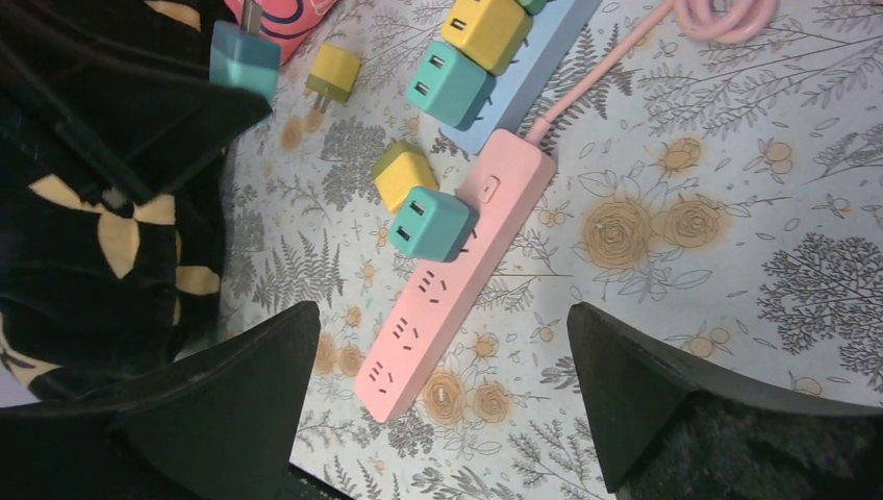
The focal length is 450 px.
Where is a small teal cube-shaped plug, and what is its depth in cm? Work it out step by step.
Location: (433, 224)
Opposite edges: (415, 257), (449, 195)
Span in the image = sqrt((449 - 415)^2 + (257 - 195)^2) = 71 px
True span ≈ 4.3 cm
Depth = focal length * true span / span in the image = 450 * 4.3 / 71 = 27.3 cm
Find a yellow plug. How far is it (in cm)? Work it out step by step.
Location: (400, 171)
Opposite edges: (377, 189), (426, 160)
Span in the image = sqrt((426 - 377)^2 + (189 - 160)^2) = 57 px
True span ≈ 4.5 cm
Depth = focal length * true span / span in the image = 450 * 4.5 / 57 = 35.5 cm
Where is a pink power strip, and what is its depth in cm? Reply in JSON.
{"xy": [501, 190], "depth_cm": 28.9}
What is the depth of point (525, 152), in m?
0.28
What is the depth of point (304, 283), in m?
0.45
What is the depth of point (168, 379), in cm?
8.1
